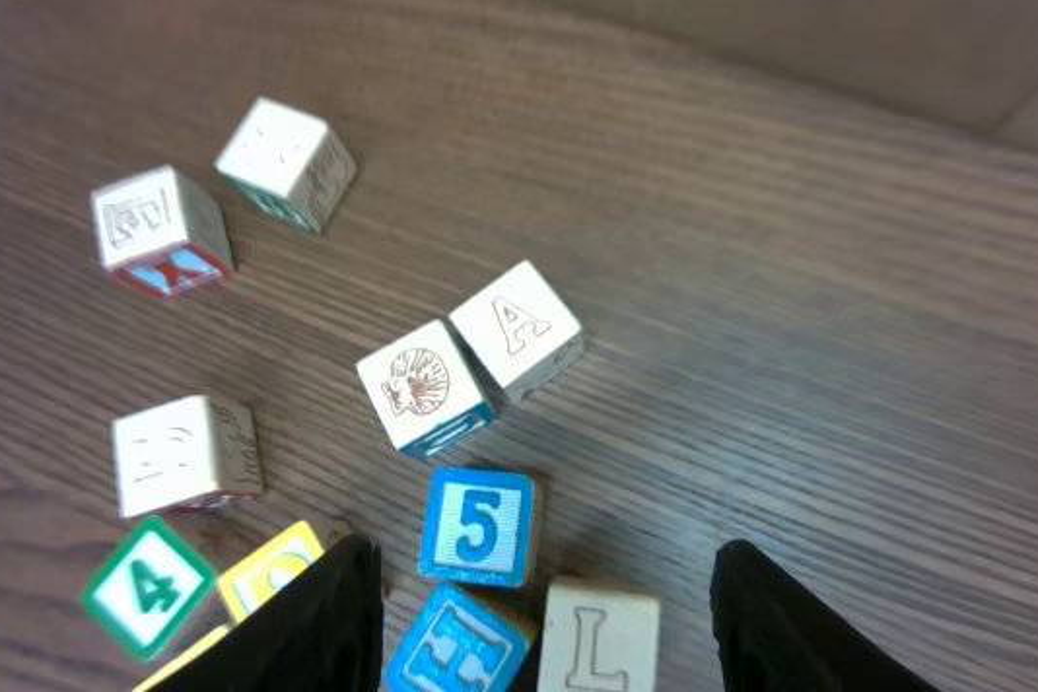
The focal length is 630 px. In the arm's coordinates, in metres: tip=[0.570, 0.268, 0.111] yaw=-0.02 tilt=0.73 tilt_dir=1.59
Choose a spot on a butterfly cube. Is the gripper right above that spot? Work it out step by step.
Butterfly cube: pixel (432, 403)
Where the gripper would land: (575, 550)
Offset right in the image ≈ -0.042 m
Offset up in the image ≈ 0.043 m
Image right, in the arm's axes = (cos(yaw), sin(yaw)) = (cos(-0.02), sin(-0.02)) = (1.000, -0.020)
Image up, in the arm's axes = (-sin(yaw), cos(yaw)) = (0.020, 1.000)
Move = offset right * image right + offset up * image up = -0.042 * (1.000, -0.020) + 0.043 * (0.020, 1.000) = (-0.041, 0.044) m
New position = tip + move = (0.570, 0.268) + (-0.041, 0.044) = (0.529, 0.312) m
Length of the move = sqrt((-0.041)^2 + 0.044^2) = 0.060 m
Lined up (within 0.02 m)? 0.060 >= 0.02, so no
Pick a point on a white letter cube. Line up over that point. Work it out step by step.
White letter cube: pixel (518, 325)
Where the gripper would land: (575, 550)
Offset right in the image ≈ -0.017 m
Offset up in the image ≈ 0.067 m
Image right, in the arm's axes = (cos(yaw), sin(yaw)) = (cos(-0.02), sin(-0.02)) = (1.000, -0.020)
Image up, in the arm's axes = (-sin(yaw), cos(yaw)) = (0.020, 1.000)
Move = offset right * image right + offset up * image up = -0.017 * (1.000, -0.020) + 0.067 * (0.020, 1.000) = (-0.016, 0.067) m
New position = tip + move = (0.570, 0.268) + (-0.016, 0.067) = (0.554, 0.335) m
Length of the move = sqrt((-0.016)^2 + 0.067^2) = 0.069 m
Lined up already (within 0.02 m)? 0.069 >= 0.02, so no
